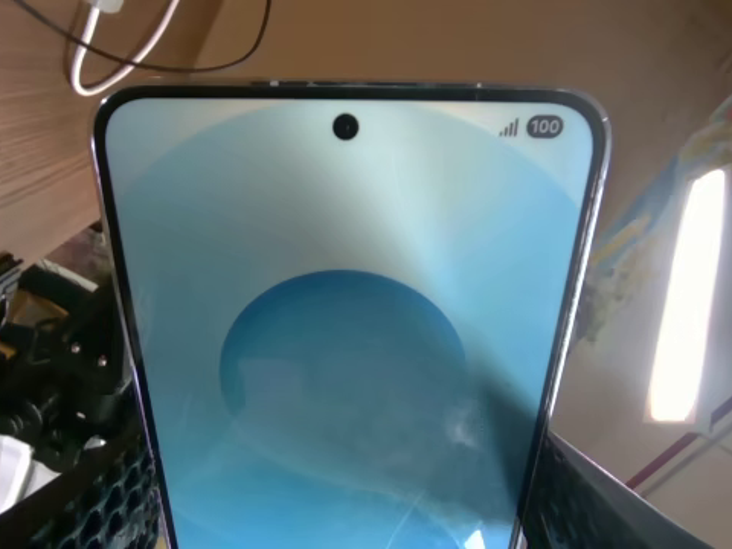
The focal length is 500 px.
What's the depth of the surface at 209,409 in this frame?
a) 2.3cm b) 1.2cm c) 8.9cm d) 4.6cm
c) 8.9cm
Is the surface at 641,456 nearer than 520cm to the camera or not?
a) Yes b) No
a) Yes
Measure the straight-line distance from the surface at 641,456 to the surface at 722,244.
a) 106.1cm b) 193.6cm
a) 106.1cm
